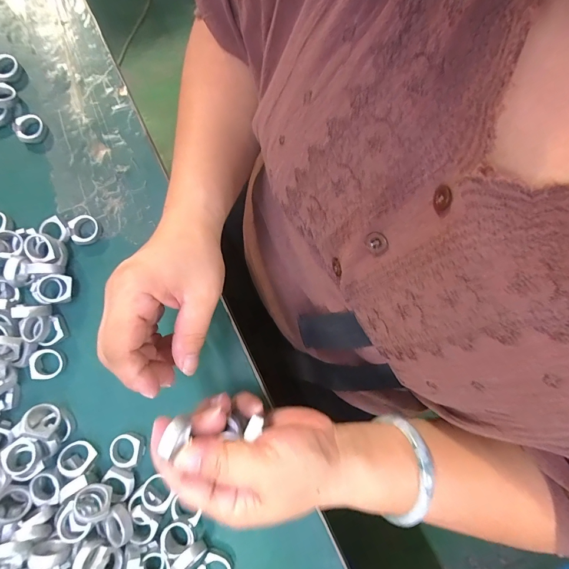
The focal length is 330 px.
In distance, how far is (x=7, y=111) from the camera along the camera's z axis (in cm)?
31.3

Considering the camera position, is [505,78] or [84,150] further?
[84,150]

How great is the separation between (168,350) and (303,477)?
0.409 ft

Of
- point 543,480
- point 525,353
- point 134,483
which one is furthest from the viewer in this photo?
point 134,483

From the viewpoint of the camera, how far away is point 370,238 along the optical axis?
195 millimetres

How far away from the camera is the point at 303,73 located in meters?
0.184

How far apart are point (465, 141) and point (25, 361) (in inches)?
14.04

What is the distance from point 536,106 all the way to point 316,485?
0.719ft

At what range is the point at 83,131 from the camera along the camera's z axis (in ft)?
1.042

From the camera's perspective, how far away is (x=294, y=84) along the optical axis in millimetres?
192

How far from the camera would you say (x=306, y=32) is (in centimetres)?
17.8

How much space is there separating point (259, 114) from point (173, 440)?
8.87 inches

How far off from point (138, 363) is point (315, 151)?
0.163m

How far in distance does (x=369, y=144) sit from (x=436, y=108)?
0.112 ft

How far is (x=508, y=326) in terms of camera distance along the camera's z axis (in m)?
0.153

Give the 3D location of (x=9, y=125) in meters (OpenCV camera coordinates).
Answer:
(-0.267, -0.154, 0.316)

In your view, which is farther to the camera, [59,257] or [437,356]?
[59,257]

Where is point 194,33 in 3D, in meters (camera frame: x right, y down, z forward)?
(-0.076, -0.213, 0.276)

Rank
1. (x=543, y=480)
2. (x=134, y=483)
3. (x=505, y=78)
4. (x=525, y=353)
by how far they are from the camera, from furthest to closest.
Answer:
(x=134, y=483) → (x=543, y=480) → (x=525, y=353) → (x=505, y=78)

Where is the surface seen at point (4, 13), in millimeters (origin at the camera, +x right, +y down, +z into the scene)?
(-284, -275, 331)

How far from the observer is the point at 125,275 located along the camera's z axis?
18.8 centimetres

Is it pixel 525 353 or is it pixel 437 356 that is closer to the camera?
pixel 525 353

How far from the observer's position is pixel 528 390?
0.512 ft
